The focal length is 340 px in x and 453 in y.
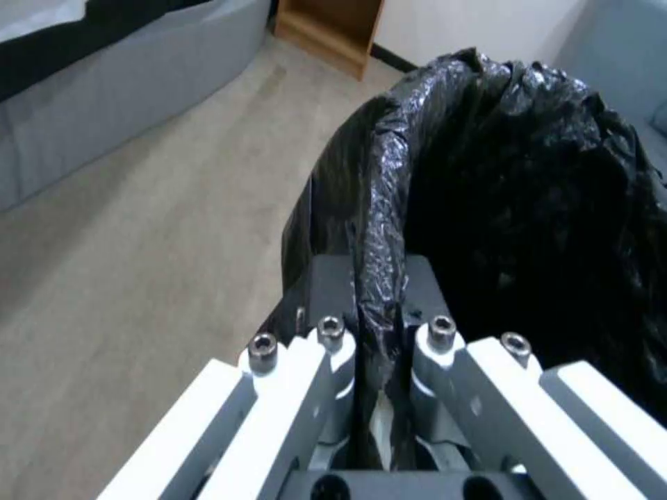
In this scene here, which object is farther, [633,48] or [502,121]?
[633,48]

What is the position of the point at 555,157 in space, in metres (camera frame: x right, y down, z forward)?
(0.121, -0.038, 0.183)

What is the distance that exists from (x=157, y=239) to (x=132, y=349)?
0.615 ft

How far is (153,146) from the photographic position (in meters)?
0.798

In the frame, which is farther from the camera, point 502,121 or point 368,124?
point 502,121

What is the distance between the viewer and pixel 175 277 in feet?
2.045

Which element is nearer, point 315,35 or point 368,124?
point 368,124

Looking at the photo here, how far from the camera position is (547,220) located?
20.1 centimetres

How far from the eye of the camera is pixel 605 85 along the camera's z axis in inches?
55.70

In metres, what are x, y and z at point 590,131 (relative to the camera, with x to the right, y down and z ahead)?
(0.135, -0.046, 0.176)

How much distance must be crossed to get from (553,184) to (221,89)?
3.398ft

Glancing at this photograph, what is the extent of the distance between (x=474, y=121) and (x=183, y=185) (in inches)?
28.37

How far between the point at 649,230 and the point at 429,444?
0.166 m

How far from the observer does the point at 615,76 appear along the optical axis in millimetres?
1404

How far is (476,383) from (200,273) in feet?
2.103

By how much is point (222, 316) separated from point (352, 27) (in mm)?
1384

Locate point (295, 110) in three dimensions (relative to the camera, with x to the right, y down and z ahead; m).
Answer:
(-0.123, -0.347, 1.128)

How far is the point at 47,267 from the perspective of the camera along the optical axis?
0.552 m

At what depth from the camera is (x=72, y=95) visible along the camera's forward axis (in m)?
0.598

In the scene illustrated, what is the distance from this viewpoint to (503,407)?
6.3cm

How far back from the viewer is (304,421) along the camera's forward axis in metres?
0.068

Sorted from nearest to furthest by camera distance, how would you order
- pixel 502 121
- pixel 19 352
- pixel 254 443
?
pixel 254 443 → pixel 502 121 → pixel 19 352

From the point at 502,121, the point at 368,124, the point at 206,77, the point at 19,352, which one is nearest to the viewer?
the point at 368,124
